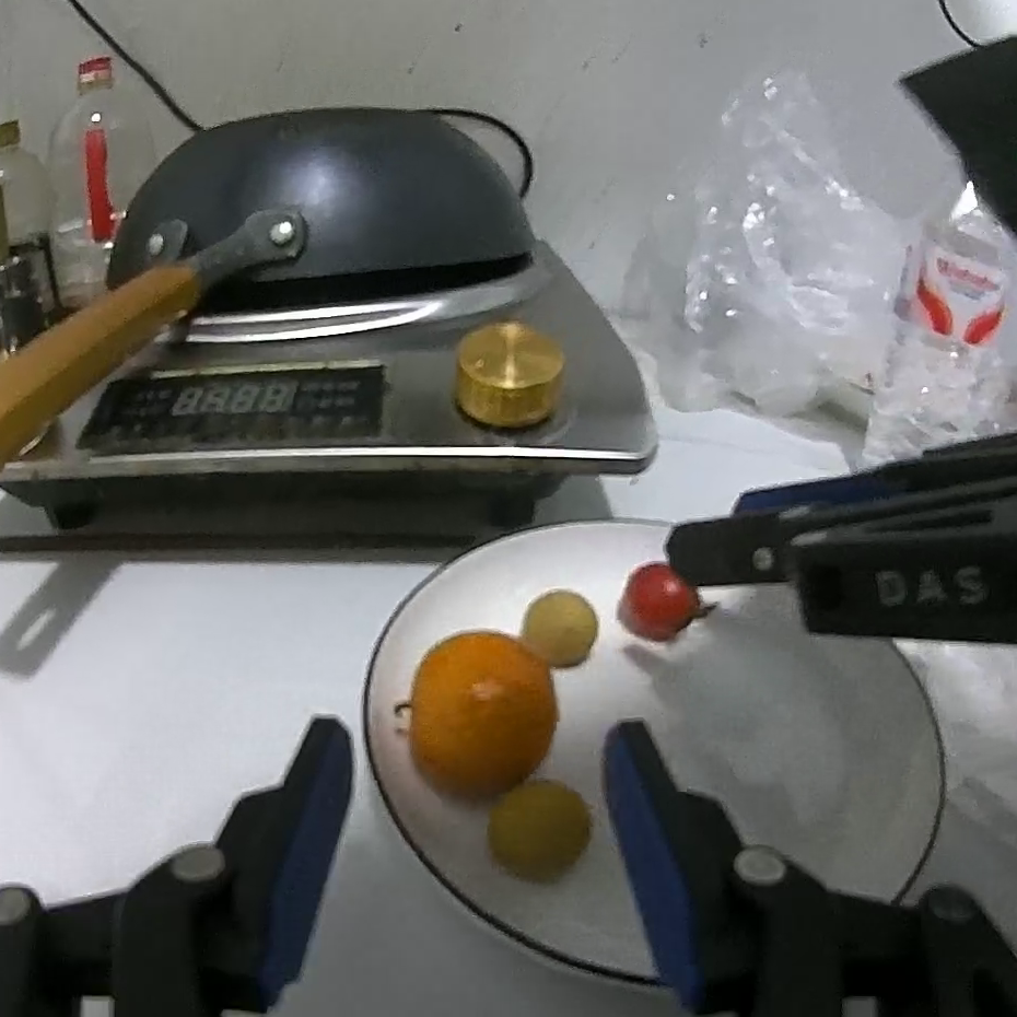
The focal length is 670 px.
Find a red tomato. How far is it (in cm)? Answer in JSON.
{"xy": [658, 604], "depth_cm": 22.5}
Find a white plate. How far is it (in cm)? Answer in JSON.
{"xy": [817, 740], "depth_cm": 19.8}
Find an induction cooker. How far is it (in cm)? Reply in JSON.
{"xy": [325, 412], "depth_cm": 24.4}
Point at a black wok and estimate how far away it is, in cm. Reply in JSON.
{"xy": [325, 194], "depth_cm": 31.2}
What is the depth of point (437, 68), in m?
0.488
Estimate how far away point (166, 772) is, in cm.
19.2
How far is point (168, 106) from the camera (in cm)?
49.5
